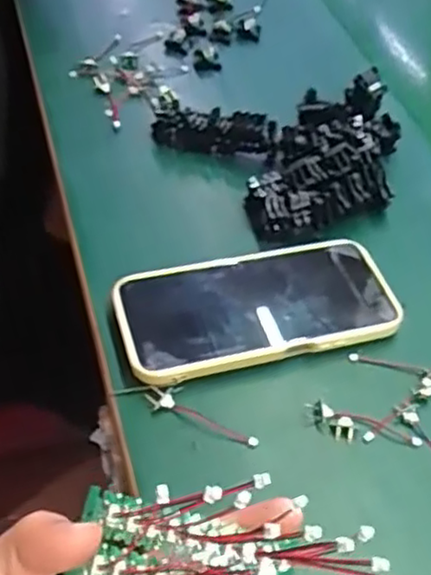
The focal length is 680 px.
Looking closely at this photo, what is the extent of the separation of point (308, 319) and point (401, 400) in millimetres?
74

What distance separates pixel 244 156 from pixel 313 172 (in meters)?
0.070

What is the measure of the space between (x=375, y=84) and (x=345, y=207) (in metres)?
0.142

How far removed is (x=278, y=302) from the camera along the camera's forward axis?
0.421 meters

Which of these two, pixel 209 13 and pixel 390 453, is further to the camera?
pixel 209 13

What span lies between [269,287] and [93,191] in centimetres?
22.3

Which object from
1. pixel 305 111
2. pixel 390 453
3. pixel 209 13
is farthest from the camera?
pixel 209 13

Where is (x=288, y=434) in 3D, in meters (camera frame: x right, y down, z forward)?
(0.042, 0.083, 0.374)

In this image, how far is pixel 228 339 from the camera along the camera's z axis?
1.317ft

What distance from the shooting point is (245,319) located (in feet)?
1.358

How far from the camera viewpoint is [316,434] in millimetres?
373

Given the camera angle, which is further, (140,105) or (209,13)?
(209,13)

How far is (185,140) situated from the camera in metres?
0.550

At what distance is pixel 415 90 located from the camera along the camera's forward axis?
2.306 feet

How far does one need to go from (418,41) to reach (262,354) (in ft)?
3.256

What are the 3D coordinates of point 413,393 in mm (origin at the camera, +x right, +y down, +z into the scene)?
(117, 63, 390)

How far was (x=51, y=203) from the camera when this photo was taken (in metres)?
0.647

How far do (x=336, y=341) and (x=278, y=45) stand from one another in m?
0.388

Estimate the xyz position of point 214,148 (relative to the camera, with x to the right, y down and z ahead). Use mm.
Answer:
(0, -105, 545)

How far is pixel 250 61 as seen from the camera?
680 mm

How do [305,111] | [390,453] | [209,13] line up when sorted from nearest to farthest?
[390,453] → [305,111] → [209,13]

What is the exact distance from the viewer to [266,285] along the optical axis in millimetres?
431
